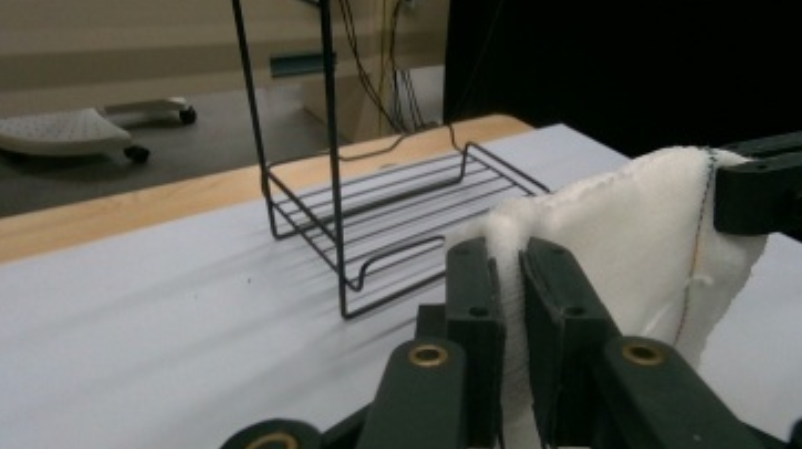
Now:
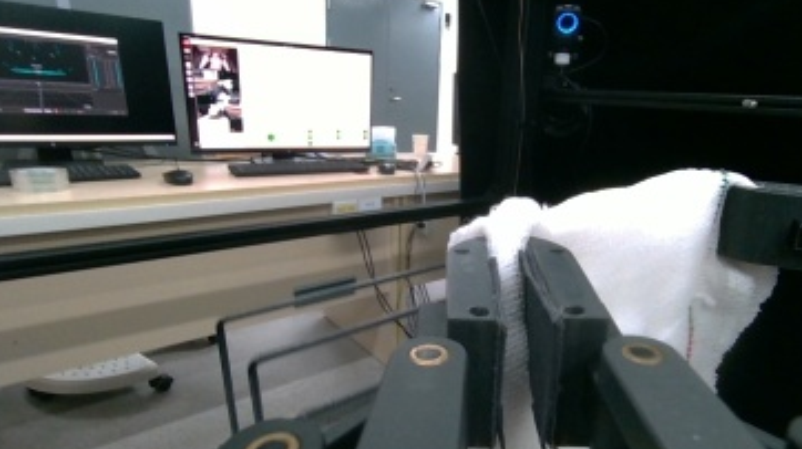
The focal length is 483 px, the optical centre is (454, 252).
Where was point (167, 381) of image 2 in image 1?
[143, 153]
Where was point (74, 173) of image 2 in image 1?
out of view
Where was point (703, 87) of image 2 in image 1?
out of view
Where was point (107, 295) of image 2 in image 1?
[61, 32]
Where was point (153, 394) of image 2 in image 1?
[131, 165]
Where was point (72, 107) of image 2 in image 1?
out of view
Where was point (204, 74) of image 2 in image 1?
out of view
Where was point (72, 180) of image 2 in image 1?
out of view
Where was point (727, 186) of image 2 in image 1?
moved
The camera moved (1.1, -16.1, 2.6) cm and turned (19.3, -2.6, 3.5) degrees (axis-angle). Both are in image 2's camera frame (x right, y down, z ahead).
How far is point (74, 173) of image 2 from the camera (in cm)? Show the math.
Same point in image 1: out of view, so can't triangulate
Estimated depth ≈ 126.4 cm
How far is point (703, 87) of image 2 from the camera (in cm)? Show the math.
Same point in image 1: out of view, so can't triangulate
Estimated depth ≈ 111.2 cm
